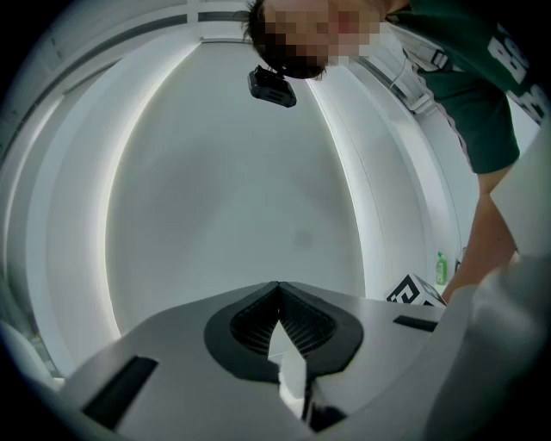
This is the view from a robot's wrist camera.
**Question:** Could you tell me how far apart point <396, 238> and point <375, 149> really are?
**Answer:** 24.7 cm

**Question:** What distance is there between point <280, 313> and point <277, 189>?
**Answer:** 28.4 cm

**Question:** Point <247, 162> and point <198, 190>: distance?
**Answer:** 14.6 cm

